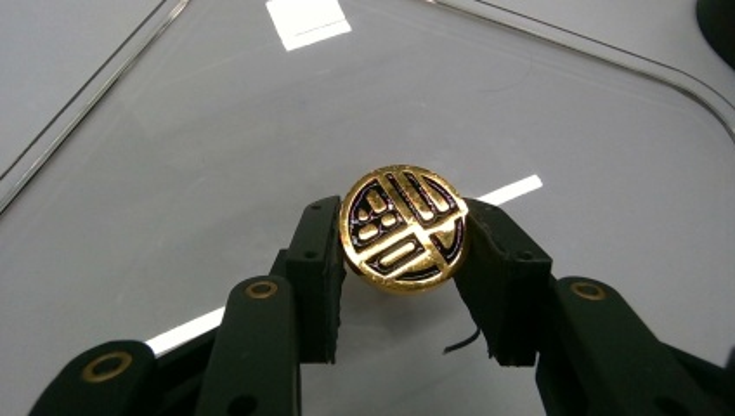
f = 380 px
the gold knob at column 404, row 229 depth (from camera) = 8.8 cm
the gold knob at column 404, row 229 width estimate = 2.9 cm
